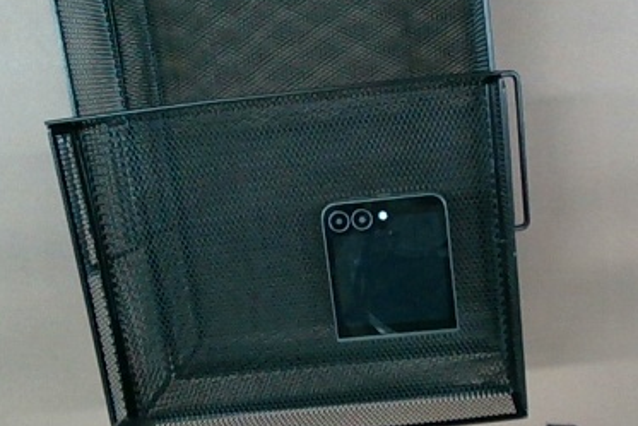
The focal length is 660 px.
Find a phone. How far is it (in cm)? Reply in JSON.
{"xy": [389, 247], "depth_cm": 38.0}
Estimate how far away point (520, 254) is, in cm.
52.3
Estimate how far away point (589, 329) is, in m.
0.534
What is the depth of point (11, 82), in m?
0.505
